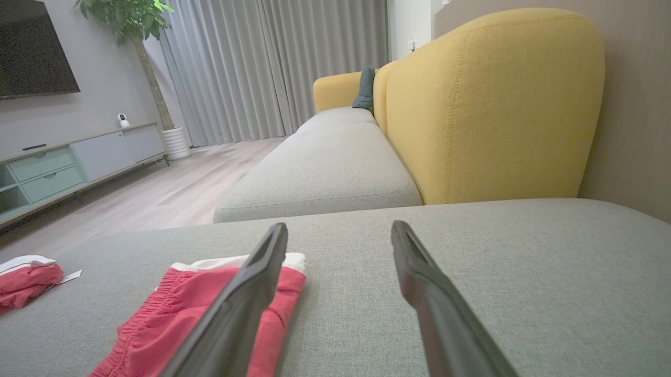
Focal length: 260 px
- the TV cabinet at (x=62, y=168) depth value: 183.3 cm.
- point (x=160, y=76)–the TV cabinet at (x=62, y=168) distance: 210.2 cm.
- d_depth(point (x=160, y=76), point (x=119, y=178)): 58.5 cm.
- distance from camera to point (x=547, y=104): 45.8 cm.
- depth to point (x=590, y=243): 30.2 cm.
- range to point (x=622, y=244): 29.3 cm.
- point (x=577, y=196) observed depth: 55.1 cm.
- depth of point (x=385, y=188): 64.9 cm.
